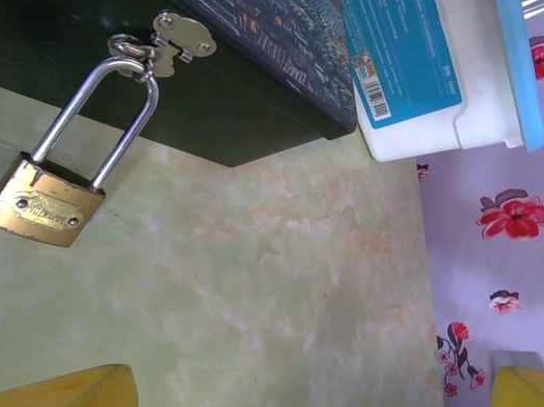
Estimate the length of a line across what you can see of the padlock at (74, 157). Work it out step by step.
True size ≈ 7.3 cm
Edge pixels: (19, 235), (142, 63)
Apparent size = sqrt((142 - 19)^2 + (235 - 63)^2) = 211 px
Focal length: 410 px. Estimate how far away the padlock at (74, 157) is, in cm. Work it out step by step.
Depth = focal length * true size / apparent size = 410 * 7.3 / 211 = 14.2 cm
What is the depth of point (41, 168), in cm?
13.6
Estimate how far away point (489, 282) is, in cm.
66.6
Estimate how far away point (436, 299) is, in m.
0.703
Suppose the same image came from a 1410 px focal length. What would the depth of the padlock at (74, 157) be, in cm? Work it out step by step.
Depth = focal length * true size / apparent size = 1410 * 7.3 / 211 = 48.8 cm
